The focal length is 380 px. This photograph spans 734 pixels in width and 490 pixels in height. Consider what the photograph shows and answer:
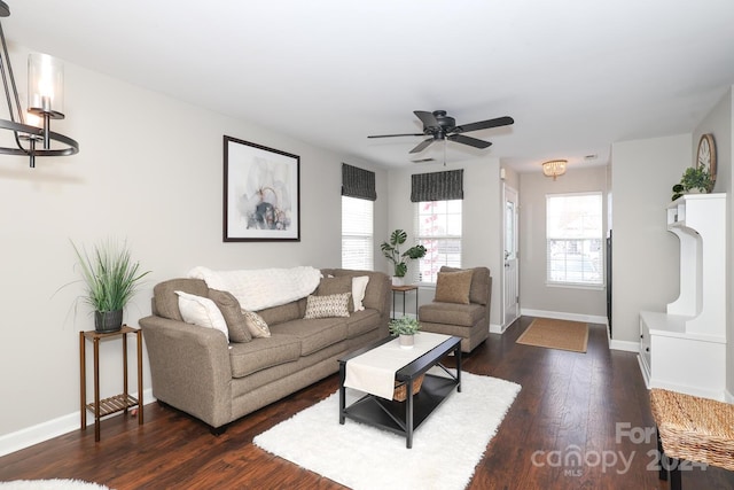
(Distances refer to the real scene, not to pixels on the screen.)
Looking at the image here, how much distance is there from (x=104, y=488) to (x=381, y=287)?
304cm

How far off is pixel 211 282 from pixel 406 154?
10.7 ft

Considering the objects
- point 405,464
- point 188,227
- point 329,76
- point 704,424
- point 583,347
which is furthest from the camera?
point 583,347

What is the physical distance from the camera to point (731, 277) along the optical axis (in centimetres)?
317

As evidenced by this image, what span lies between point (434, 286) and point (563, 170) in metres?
2.58

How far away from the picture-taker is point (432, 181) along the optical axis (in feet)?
20.3

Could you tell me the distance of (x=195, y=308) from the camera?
288 cm

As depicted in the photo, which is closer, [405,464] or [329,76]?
[405,464]

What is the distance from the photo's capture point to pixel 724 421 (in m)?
1.91

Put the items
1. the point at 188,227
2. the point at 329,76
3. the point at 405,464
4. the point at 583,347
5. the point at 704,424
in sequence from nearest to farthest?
the point at 704,424 < the point at 405,464 < the point at 329,76 < the point at 188,227 < the point at 583,347

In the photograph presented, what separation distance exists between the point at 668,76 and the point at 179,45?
137 inches

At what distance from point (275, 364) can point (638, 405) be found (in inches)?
117

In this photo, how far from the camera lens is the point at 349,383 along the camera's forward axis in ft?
8.93

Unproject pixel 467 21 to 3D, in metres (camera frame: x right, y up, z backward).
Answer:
(0.57, 1.27, -2.17)

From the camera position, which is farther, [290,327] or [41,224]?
[290,327]

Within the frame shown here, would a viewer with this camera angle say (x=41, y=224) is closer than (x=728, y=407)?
No

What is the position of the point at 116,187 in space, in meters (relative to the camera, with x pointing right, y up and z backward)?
(-1.96, 0.45, -3.01)

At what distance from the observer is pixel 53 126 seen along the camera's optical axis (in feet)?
8.69

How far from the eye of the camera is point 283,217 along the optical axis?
175 inches

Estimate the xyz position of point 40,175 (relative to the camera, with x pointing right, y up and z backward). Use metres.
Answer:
(-2.22, 0.48, -2.61)

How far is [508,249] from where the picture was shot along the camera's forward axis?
6.19 meters

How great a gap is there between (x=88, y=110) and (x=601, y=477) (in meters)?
4.17

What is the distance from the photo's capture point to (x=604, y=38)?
2340 millimetres
